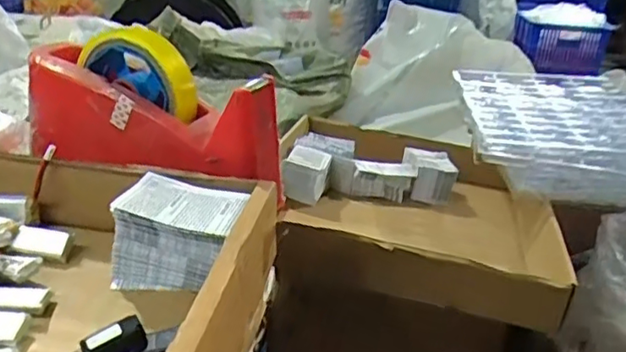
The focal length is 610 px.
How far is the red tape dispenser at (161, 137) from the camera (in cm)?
43.1
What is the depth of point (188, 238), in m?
0.356
